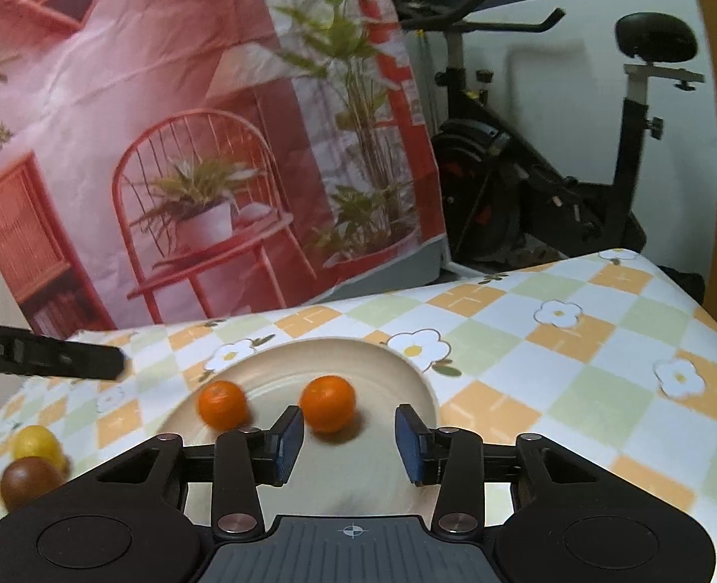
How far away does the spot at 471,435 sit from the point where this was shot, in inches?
3.6

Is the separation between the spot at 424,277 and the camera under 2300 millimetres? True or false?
True

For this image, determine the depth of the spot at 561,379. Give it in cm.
21.3

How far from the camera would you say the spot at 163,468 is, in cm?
6.8

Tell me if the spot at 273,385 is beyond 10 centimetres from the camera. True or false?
True

